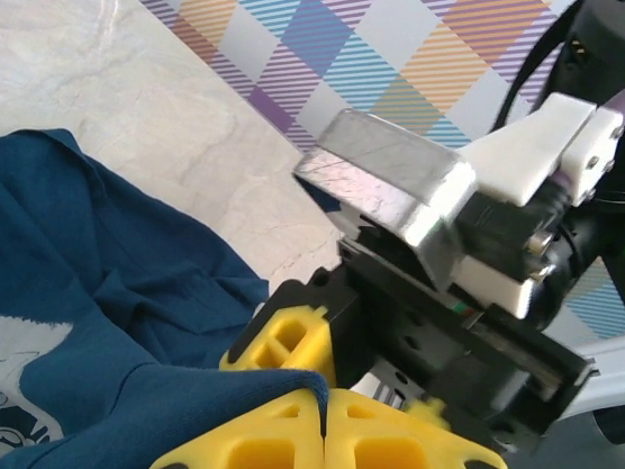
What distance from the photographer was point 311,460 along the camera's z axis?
63 mm

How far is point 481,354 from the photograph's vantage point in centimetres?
12.9

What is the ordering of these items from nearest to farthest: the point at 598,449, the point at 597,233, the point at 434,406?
the point at 434,406 → the point at 597,233 → the point at 598,449

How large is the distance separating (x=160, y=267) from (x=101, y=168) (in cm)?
11.8

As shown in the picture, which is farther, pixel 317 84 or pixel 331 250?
pixel 317 84

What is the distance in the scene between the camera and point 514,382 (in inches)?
4.83

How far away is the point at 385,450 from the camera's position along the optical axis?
0.07 meters

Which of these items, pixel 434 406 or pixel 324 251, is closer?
pixel 434 406

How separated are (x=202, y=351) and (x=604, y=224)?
0.34m

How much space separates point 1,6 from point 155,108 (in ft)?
0.68

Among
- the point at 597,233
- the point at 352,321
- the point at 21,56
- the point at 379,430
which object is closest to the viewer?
the point at 379,430

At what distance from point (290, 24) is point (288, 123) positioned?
15.4cm

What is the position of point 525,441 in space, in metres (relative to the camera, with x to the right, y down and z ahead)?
(0.069, 0.067, 0.139)

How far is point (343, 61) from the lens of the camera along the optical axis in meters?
0.66

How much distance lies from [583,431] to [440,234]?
757 millimetres

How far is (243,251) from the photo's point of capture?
1.709 ft

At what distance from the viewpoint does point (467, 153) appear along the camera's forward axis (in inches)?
3.99

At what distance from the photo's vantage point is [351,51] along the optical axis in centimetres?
64.6

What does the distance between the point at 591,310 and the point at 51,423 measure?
0.72m

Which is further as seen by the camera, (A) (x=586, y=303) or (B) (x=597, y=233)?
(A) (x=586, y=303)

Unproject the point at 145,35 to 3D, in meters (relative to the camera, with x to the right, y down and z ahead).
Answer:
(-0.242, -0.288, 0.649)

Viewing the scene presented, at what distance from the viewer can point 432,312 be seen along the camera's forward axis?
14.1cm

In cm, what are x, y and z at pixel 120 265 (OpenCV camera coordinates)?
(-18.4, 3.0, 42.5)
